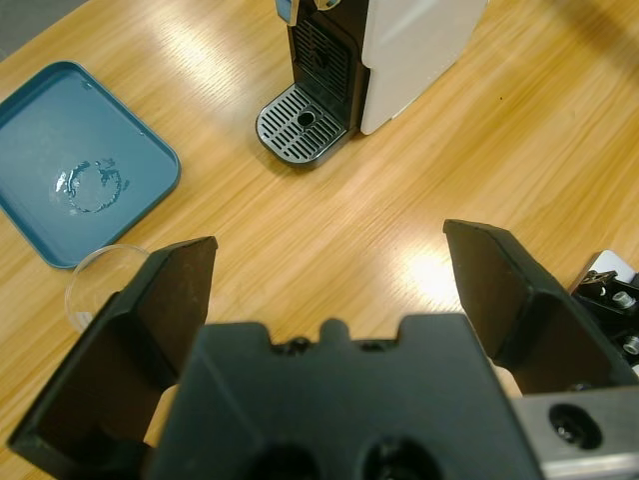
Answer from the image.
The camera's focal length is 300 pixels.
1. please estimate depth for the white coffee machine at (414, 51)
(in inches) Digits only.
10.6
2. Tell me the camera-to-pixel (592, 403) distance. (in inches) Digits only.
1.9
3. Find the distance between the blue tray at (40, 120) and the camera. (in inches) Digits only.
13.3
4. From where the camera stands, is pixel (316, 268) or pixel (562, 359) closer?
pixel (562, 359)
